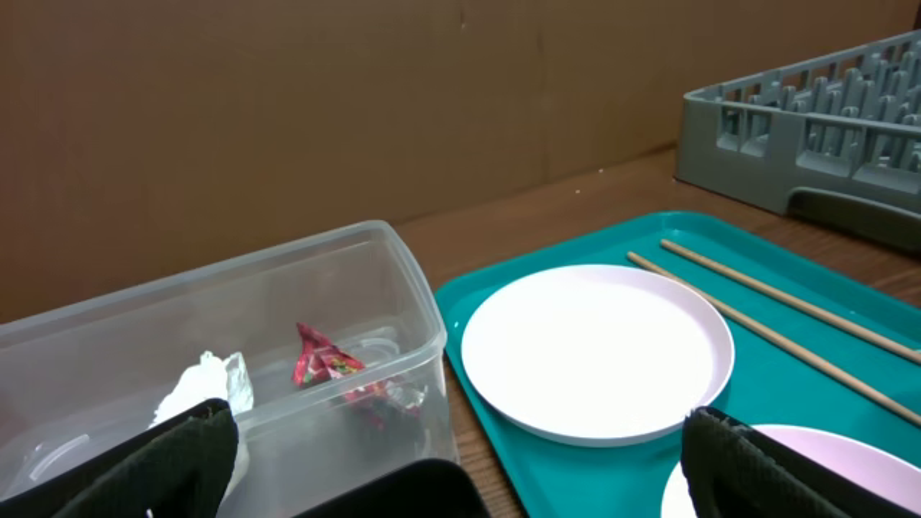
In tool coordinates, the vertical delta from the gripper's pointing axis to the smaller white dish at (858, 461) is 93 millimeters down.
The approach depth from the fingertips to the smaller white dish at (858, 461) is about 71 millimeters.
Aligning the TCP with the smaller white dish at (858, 461) requires a shift to the right.
